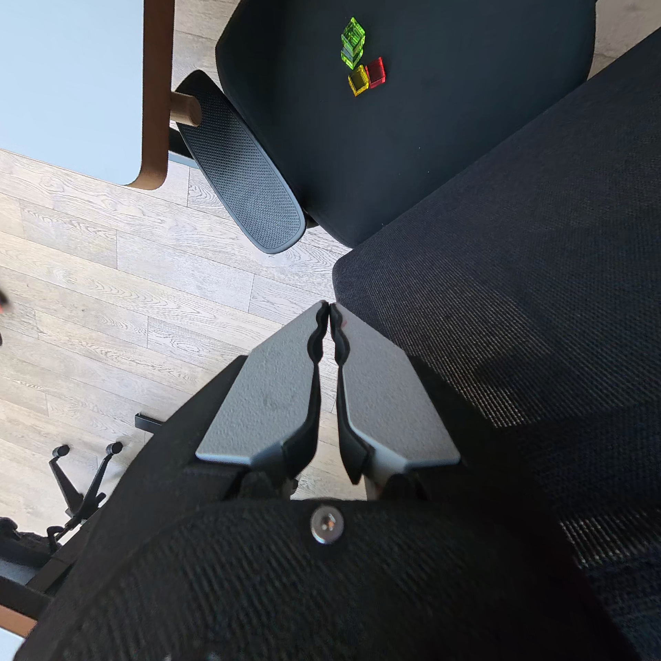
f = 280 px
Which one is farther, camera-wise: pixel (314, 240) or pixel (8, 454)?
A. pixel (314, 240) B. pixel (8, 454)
B
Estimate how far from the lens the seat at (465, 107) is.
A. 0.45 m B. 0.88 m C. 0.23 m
A
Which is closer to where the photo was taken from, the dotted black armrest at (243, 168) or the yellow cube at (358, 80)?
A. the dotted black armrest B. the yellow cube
A
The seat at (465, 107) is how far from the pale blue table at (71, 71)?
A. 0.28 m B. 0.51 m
B
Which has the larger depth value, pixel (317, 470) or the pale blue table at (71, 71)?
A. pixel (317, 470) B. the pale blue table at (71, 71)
A
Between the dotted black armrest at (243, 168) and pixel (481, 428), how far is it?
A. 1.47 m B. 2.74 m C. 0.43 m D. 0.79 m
C
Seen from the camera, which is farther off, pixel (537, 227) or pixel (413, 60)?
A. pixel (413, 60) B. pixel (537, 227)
A
